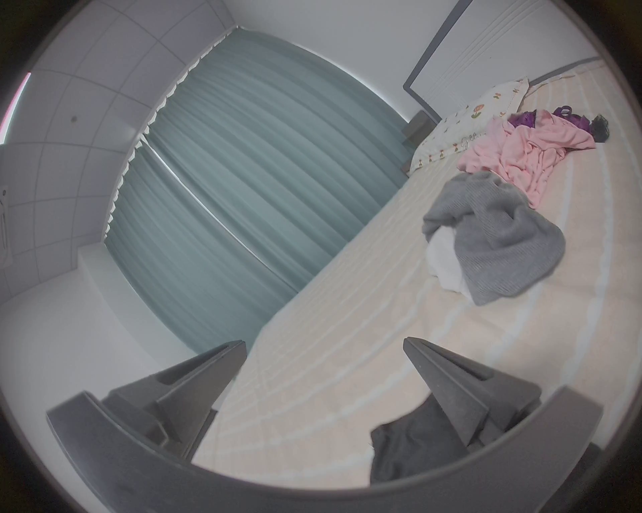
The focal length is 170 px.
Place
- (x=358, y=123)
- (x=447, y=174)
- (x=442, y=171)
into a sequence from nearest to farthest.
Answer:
(x=447, y=174) → (x=442, y=171) → (x=358, y=123)

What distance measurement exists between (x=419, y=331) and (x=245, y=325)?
1711mm

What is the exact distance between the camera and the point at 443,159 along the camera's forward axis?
0.621 meters

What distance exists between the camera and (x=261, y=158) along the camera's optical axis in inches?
47.91

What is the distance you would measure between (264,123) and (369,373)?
164.5cm

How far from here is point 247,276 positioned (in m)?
1.439

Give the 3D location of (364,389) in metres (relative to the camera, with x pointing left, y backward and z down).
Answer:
(-0.064, -0.209, 0.192)

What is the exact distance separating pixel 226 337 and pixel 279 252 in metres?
1.157

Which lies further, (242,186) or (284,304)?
(284,304)

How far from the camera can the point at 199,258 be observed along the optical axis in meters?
1.414

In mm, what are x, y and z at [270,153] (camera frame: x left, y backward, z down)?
(394, -1209, -810)

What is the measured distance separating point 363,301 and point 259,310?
134.9 cm

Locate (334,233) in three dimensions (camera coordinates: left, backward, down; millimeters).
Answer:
(-115, -1342, -185)

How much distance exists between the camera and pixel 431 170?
2.203 feet

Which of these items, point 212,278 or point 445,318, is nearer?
point 445,318

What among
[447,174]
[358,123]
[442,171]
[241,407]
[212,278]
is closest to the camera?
[241,407]

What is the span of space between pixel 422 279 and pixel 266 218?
1.254 m

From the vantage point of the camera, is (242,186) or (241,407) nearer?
(241,407)

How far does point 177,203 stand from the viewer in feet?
4.265

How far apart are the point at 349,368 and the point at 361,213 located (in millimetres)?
1196

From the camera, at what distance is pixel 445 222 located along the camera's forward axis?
25.3cm

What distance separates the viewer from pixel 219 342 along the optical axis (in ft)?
5.403

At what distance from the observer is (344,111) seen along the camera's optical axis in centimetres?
113.0
